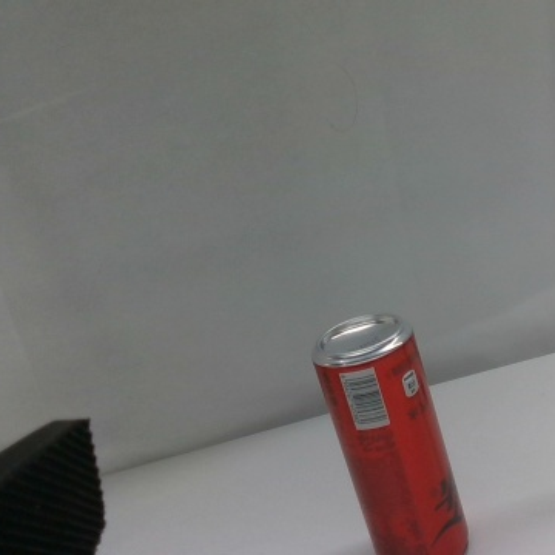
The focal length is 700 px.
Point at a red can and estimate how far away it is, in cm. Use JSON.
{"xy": [367, 355], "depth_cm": 33.5}
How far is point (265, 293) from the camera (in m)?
0.587
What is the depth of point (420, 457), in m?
0.353
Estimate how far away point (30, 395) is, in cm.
59.0
